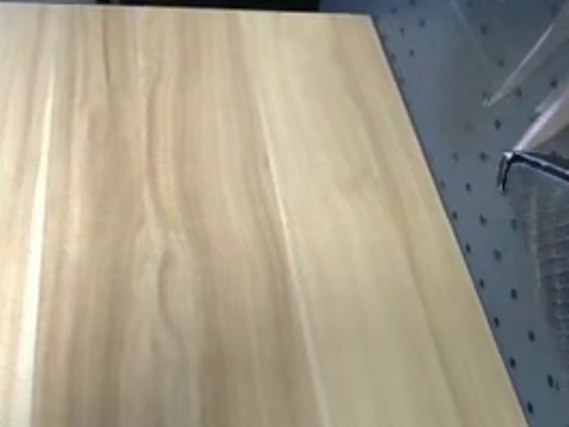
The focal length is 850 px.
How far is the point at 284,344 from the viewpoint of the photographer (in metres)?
0.45

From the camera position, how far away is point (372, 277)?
48.6 cm

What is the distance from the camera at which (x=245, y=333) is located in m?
0.44

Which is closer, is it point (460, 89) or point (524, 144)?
point (524, 144)

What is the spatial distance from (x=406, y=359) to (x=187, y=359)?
11.1 centimetres

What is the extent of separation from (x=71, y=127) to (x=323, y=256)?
0.18 m

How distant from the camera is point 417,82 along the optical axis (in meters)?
0.58

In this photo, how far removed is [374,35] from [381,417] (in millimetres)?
318

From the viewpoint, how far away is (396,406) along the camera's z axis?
43.3 centimetres

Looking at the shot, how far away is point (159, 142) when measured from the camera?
0.53 metres

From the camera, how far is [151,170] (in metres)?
0.51

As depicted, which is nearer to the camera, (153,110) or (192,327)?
(192,327)

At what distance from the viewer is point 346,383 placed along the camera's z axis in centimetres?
43.7

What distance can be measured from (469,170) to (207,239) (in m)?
0.16

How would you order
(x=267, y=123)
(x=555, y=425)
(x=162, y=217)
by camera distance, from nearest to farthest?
(x=555, y=425)
(x=162, y=217)
(x=267, y=123)

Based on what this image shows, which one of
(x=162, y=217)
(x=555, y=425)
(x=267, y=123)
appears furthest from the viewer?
(x=267, y=123)

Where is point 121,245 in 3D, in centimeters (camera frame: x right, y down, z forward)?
(-9.0, 1.8, 46.8)

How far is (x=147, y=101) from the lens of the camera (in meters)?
0.56

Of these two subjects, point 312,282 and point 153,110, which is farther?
point 153,110

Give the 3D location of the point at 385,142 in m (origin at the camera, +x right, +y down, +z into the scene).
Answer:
(0.064, -0.047, 0.565)

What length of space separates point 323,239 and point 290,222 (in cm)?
2.1

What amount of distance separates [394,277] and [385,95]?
16.1 centimetres

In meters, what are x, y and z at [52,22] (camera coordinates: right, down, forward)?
(-0.172, -0.142, 0.607)
